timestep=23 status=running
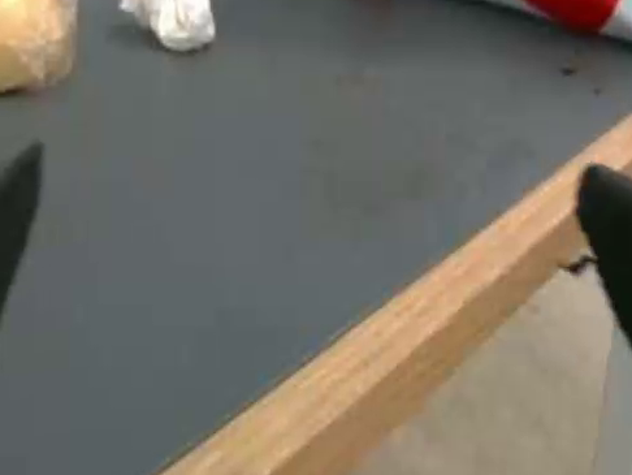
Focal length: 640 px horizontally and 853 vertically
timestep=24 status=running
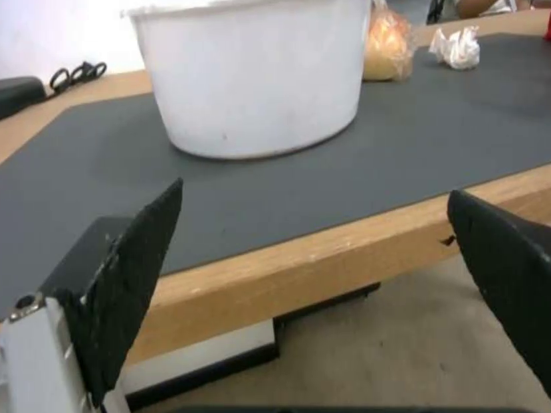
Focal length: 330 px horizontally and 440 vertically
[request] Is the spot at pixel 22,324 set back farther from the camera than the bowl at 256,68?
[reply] no
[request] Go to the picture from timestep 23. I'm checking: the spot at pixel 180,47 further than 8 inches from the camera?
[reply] yes
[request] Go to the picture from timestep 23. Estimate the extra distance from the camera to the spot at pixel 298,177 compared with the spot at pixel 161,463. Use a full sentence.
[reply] Relative to the camera, the spot at pixel 298,177 is deeper than the spot at pixel 161,463 by 4.5 inches.
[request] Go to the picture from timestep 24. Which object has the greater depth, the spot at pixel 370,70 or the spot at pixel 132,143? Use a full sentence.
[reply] Ranking the spot at pixel 370,70 and the spot at pixel 132,143 by depth, the farther comes out as the spot at pixel 370,70.
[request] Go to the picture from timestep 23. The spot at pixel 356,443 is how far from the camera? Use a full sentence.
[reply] The picture puts the spot at pixel 356,443 at a depth of 7.6 inches.
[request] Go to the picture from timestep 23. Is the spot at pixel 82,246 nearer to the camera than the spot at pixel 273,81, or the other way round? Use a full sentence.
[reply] Of the spot at pixel 273,81 and the spot at pixel 82,246, the camera is closer to the spot at pixel 82,246.
